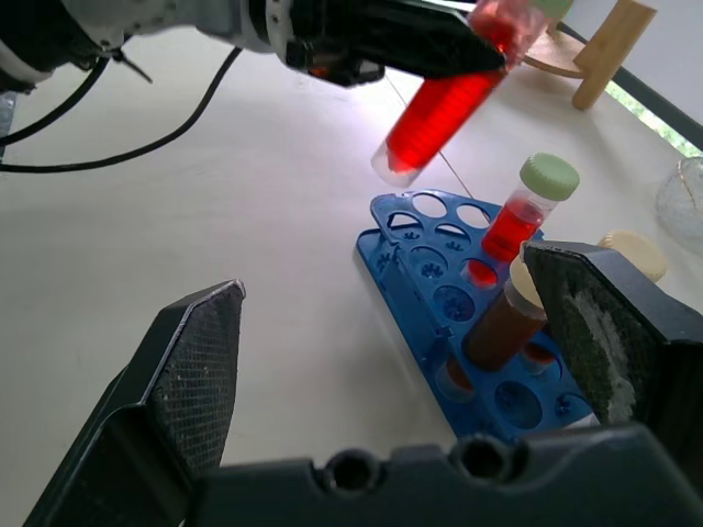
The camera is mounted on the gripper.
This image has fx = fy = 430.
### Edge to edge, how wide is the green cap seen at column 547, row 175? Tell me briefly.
Something like 32 millimeters.

